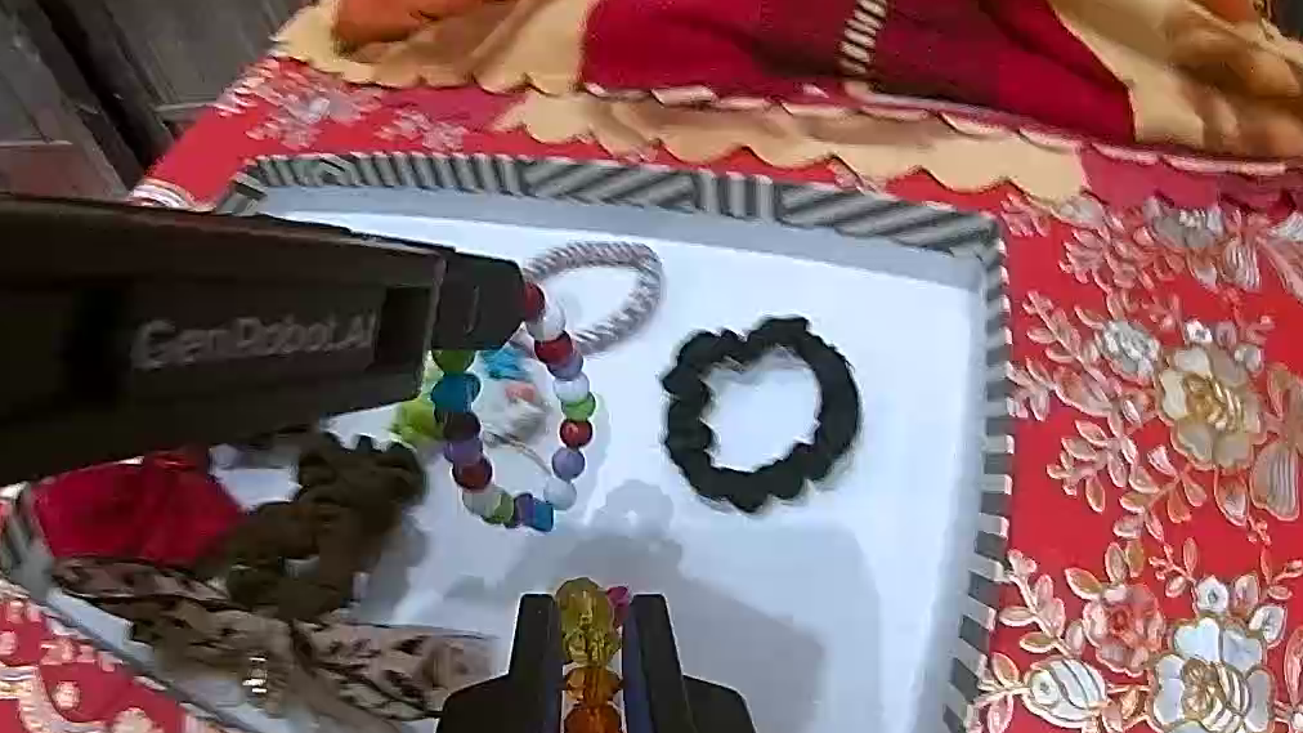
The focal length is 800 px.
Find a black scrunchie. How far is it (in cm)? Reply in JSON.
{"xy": [706, 351], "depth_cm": 25.6}
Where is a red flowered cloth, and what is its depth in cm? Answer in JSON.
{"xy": [1185, 577], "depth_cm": 19.0}
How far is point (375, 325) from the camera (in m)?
0.079
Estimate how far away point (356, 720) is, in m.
0.210
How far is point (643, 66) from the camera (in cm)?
36.6
